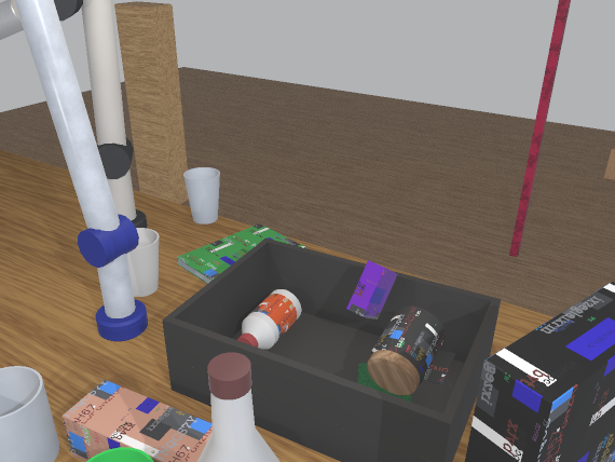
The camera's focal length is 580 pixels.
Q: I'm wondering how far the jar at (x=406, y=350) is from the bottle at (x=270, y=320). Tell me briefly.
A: Straight line: 225 mm.
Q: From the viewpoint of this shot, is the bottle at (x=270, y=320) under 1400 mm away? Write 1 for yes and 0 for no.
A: 1
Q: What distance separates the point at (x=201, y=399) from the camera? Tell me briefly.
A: Roughly 780 mm from the viewpoint.
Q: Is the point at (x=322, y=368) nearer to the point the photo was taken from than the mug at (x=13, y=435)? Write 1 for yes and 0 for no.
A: 0
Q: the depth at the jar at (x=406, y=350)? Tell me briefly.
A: Depth: 722 mm.
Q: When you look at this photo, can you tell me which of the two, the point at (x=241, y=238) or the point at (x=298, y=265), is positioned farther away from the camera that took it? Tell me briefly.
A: The point at (x=241, y=238) is farther.
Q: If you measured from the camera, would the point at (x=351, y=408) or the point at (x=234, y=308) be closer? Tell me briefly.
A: The point at (x=351, y=408), it seems.
